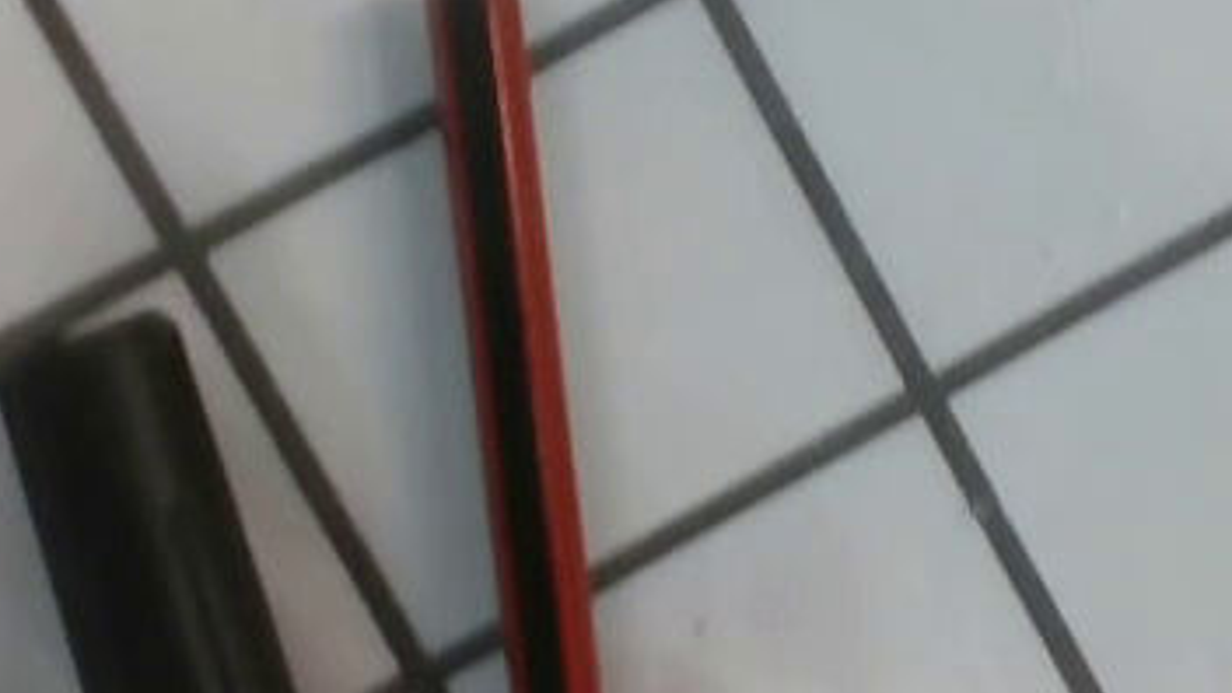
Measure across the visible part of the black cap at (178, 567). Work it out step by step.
Real size ~ 1.4 cm
Edges: (60, 605), (246, 546)
Apparent size = sqrt((246 - 60)**2 + (605 - 546)**2) = 195 px
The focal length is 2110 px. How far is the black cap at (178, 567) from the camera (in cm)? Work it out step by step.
Depth = focal length * real size / apparent size = 2110 * 1.4 / 195 = 15.1 cm
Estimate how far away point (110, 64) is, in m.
0.170
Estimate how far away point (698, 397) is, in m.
0.174
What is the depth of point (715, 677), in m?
0.175
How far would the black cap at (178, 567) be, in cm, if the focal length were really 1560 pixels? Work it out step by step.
Depth = focal length * real size / apparent size = 1560 * 1.4 / 195 = 11.2 cm
